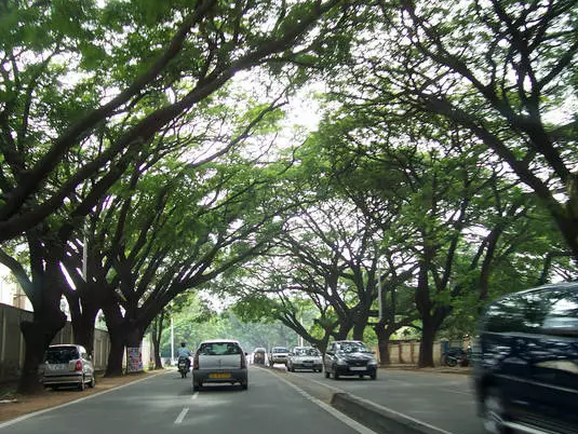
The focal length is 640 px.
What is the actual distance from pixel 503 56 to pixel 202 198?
51.3 ft

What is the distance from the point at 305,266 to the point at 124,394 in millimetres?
28168

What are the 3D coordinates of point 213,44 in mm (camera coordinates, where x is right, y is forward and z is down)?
(-1679, 14088, -3821)

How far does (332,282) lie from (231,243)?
31.7 ft

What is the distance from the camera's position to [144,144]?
17.8 meters

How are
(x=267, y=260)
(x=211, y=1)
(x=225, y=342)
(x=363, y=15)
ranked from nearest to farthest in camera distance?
(x=211, y=1) → (x=363, y=15) → (x=225, y=342) → (x=267, y=260)

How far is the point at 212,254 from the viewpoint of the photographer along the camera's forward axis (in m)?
32.6

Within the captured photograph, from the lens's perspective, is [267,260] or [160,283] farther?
[267,260]

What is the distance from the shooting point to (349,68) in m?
16.9

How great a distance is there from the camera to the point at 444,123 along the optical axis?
19800 millimetres

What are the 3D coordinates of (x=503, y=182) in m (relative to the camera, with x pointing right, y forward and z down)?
(8.29, 24.69, -1.31)

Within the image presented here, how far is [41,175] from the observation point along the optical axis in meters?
13.1

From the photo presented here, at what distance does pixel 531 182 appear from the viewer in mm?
15853

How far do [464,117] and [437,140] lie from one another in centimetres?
530

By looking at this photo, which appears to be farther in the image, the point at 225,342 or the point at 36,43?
the point at 225,342

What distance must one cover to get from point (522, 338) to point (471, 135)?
41.3 feet

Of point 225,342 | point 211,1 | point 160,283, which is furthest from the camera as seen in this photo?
point 160,283

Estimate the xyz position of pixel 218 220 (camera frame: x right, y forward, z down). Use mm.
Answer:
(-3341, 30125, 181)

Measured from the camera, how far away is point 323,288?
46.4m

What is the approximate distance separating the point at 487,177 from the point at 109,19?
1669 cm

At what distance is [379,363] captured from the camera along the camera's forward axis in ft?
151

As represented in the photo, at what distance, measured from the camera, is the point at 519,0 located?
577 inches
